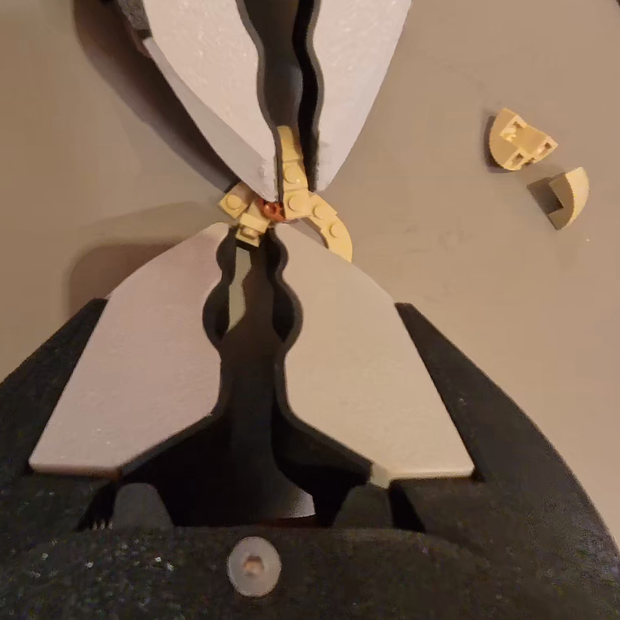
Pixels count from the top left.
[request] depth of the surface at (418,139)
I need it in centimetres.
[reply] Roughly 16.0 centimetres from the viewpoint.
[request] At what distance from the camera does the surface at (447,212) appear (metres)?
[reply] I'd say 0.159 metres.
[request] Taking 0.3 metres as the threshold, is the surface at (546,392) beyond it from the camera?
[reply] No.
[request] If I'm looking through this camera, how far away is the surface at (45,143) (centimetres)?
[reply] The camera is 13.6 centimetres from the surface at (45,143).
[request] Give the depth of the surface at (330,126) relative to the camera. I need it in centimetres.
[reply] About 11.4 centimetres from the camera.
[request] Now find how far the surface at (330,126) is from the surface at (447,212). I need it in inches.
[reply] Around 2.5 inches.
